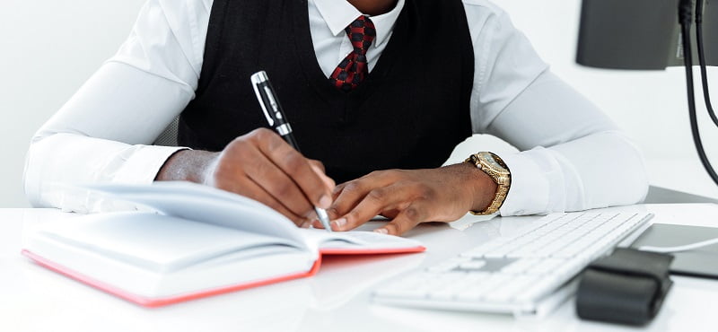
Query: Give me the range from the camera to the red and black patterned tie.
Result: About 1278 millimetres
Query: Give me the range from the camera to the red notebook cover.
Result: About 737 millimetres
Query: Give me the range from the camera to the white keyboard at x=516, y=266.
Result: About 746 millimetres
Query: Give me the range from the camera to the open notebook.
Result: About 750 millimetres
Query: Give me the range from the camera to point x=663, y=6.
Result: About 940 millimetres
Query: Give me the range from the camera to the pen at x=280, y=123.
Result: About 955 millimetres
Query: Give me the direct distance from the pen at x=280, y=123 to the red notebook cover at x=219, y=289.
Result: About 247 millimetres
